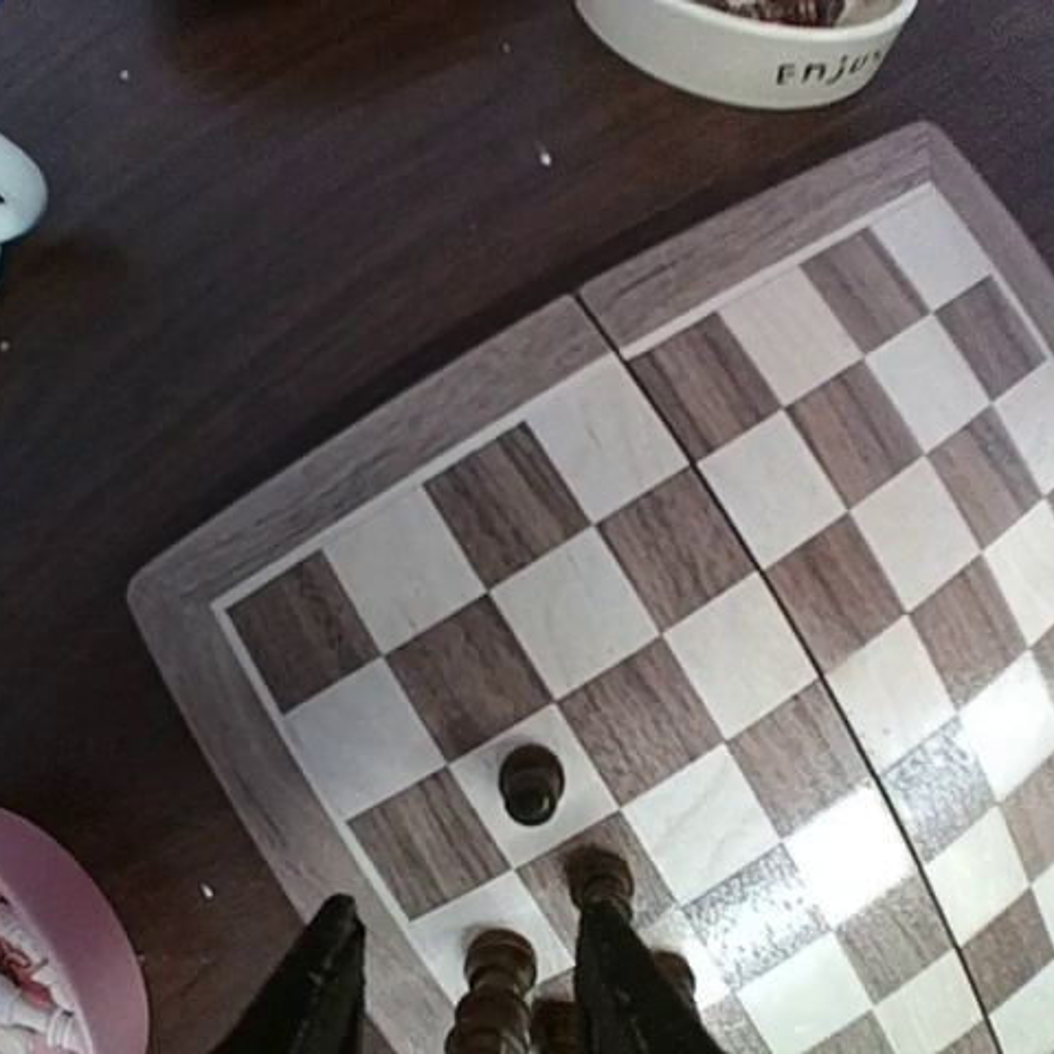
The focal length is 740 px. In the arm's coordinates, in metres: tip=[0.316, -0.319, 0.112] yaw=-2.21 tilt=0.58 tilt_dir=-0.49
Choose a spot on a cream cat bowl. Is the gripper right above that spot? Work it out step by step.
Cream cat bowl: at (710, 53)
Going straight down, the gripper lands at: (502, 818)
Offset right in the picture ≈ 0.069 m
Offset up in the picture ≈ 0.222 m
Picture right, in the arm's axes = (cos(yaw), sin(yaw)) = (cos(-2.21), sin(-2.21)) = (-0.597, -0.803)
Picture up, in the arm's axes = (-sin(yaw), cos(yaw)) = (0.803, -0.597)
Move = offset right · picture right + offset up · picture up = 0.069 · (-0.597, -0.803) + 0.222 · (0.803, -0.597) = (0.137, -0.188) m
Target = tip + move = (0.316, -0.319) + (0.137, -0.188) = (0.453, -0.507) m
Length of the move = √(0.137² + (-0.188)²) = 0.233 m
Lined up (within 0.02 m)? 0.233 ≥ 0.02, so no
